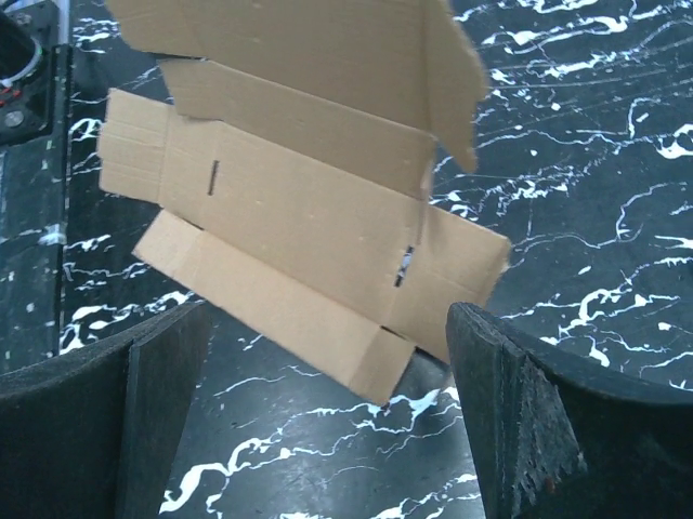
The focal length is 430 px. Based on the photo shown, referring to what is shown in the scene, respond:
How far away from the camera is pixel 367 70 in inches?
7.81

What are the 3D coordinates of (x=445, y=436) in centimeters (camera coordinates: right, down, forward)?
(6.5, 11.4, 27.8)

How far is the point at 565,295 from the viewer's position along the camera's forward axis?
296 mm

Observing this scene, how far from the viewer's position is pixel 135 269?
36.0 cm

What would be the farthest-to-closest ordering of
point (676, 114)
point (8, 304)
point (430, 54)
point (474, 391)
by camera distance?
point (8, 304) → point (676, 114) → point (430, 54) → point (474, 391)

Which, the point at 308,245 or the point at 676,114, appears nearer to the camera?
the point at 308,245

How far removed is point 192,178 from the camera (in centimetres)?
33.8

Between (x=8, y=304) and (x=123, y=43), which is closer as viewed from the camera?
(x=8, y=304)

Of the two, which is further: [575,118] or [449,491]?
[575,118]

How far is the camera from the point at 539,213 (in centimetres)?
32.0

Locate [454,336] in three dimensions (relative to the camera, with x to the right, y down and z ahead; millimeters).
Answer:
(36, 25, 143)

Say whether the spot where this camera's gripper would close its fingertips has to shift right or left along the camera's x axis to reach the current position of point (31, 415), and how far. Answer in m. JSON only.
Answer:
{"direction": "left", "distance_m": 0.041}

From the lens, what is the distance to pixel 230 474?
29.2 centimetres

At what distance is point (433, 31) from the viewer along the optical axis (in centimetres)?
15.6

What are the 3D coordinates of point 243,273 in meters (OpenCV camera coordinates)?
(-0.081, 0.007, 0.333)

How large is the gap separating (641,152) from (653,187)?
3.0 centimetres

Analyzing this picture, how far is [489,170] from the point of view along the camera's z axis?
338mm

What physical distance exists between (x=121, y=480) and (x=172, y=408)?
2.8 cm

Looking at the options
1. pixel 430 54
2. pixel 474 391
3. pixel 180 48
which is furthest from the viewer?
pixel 180 48

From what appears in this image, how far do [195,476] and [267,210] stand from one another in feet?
0.637

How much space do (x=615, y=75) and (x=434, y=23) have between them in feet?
0.929

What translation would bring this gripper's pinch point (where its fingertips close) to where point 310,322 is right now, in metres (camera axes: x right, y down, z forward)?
(-0.019, 0.027, 0.163)

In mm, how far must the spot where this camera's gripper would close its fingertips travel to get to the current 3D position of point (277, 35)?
148

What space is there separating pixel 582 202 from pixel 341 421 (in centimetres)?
23.8

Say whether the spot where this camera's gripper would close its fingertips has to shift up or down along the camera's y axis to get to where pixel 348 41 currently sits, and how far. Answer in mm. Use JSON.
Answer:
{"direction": "up", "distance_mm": 117}

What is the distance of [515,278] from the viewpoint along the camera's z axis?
12.06 inches

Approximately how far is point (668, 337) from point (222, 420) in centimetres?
30.9
